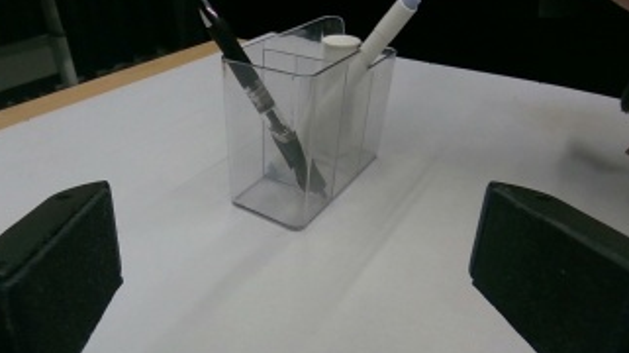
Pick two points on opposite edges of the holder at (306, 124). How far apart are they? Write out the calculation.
Real span ≈ 13.9 cm
Edge pixels: (306, 25), (316, 215)
Span in the image = √((316 - 306)² + (215 - 25)²) = 190 px
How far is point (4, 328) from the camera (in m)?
0.062
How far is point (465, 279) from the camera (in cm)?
24.2
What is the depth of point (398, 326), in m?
0.216
